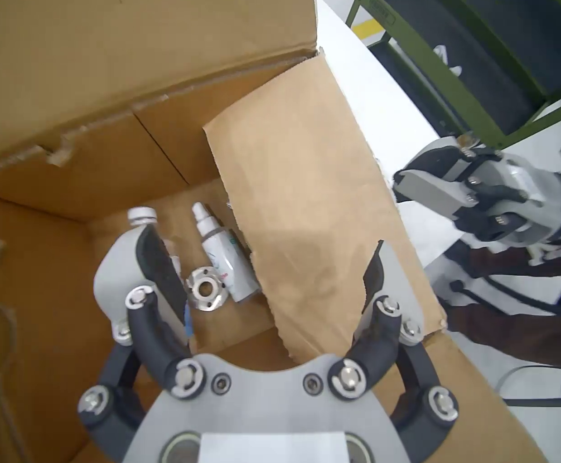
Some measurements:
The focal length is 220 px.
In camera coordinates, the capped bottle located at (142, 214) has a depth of 24.4 cm.
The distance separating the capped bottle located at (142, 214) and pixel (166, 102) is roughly 13.8 cm.
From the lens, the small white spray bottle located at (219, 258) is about 26.2 cm away.
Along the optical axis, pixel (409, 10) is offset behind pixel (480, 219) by 51.2 cm.
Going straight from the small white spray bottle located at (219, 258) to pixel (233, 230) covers 5.1 cm.
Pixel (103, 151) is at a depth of 17.7 cm.
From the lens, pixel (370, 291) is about 10.4 cm away.
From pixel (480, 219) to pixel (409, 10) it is 93.6 cm.
